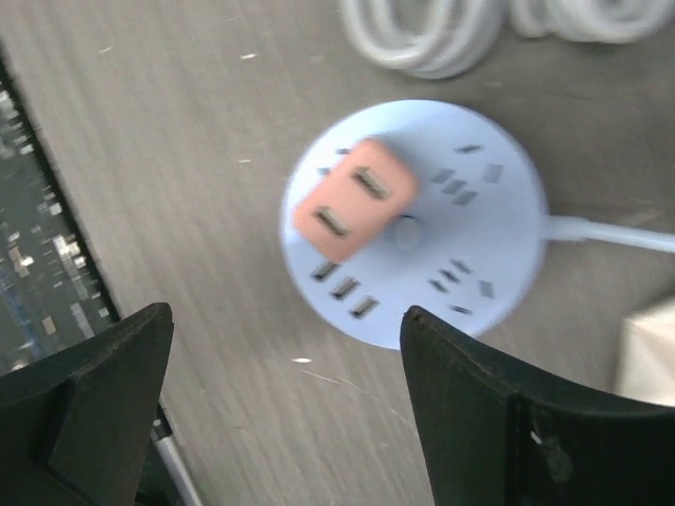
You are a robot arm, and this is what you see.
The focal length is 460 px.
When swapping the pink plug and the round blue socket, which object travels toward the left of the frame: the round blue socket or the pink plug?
The round blue socket.
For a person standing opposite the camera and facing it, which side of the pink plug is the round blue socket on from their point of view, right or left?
Left.
